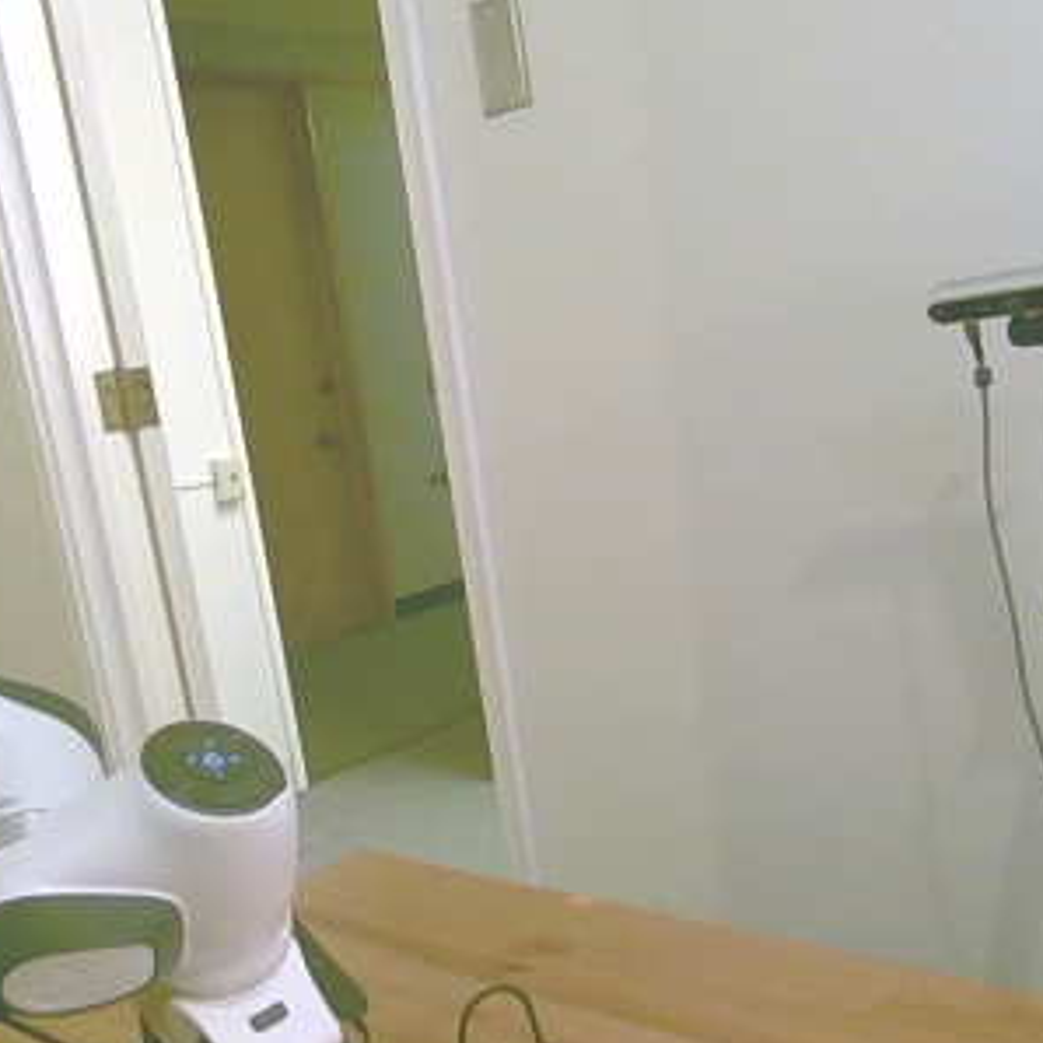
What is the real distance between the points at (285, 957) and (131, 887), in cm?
12.2
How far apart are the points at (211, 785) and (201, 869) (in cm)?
4.1
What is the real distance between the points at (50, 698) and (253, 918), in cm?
16.5
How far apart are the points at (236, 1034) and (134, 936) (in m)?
0.10
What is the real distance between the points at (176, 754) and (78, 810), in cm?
5.2
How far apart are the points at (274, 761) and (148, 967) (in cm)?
11.6
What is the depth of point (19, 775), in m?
0.68
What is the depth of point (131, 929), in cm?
64.4
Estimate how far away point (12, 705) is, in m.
0.71
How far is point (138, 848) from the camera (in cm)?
64.2
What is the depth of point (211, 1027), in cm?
72.0
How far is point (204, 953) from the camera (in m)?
0.70
